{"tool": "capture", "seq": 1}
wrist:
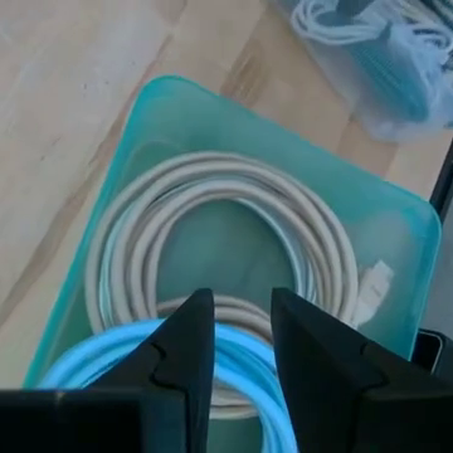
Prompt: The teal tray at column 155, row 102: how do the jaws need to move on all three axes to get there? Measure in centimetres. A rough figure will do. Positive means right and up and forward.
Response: [-4, 4, 18]

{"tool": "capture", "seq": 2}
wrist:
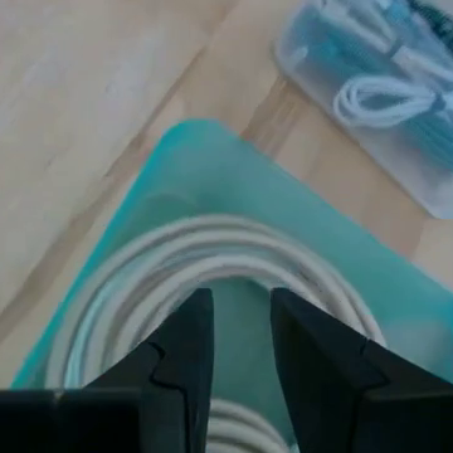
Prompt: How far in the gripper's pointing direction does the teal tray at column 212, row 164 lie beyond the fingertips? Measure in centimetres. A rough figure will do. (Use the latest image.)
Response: 13

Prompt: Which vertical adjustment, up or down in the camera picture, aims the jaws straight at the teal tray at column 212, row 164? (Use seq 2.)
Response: up

